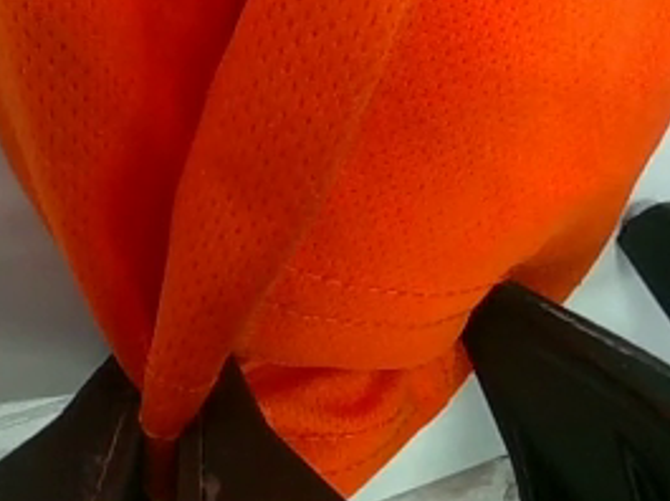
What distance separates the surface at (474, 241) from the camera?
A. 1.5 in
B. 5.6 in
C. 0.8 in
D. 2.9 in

B. 5.6 in

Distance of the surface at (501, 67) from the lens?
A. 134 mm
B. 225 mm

A. 134 mm

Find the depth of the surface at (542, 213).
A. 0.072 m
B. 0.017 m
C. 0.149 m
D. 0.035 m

C. 0.149 m

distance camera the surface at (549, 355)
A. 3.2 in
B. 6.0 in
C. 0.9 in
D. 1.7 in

B. 6.0 in

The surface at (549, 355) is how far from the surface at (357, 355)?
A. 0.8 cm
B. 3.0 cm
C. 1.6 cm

B. 3.0 cm

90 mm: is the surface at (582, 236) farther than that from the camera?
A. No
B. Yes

B. Yes

